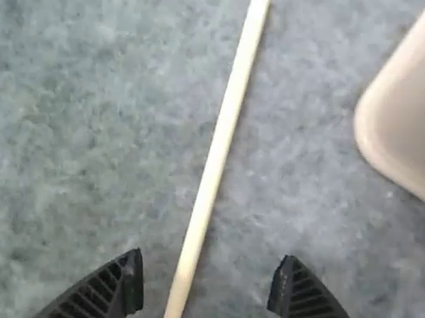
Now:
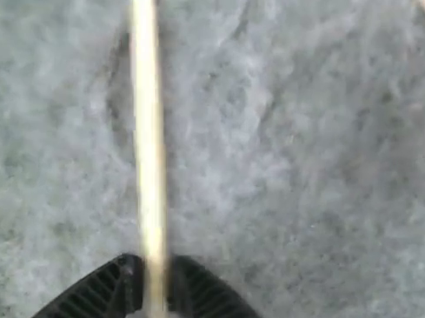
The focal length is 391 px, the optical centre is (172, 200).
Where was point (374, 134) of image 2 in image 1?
out of view
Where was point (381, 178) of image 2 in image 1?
out of view
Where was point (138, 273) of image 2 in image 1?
on the gripper
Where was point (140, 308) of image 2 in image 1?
on the gripper
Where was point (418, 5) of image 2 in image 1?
out of view
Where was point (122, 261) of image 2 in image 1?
on the gripper
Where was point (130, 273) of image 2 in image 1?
on the gripper
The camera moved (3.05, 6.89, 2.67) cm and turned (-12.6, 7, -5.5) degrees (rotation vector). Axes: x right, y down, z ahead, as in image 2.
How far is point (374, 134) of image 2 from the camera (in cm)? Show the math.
In image 1: out of view, so can't triangulate
Estimated depth ≈ 12.0 cm
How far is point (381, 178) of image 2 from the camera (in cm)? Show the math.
In image 1: out of view, so can't triangulate
Estimated depth ≈ 12.2 cm
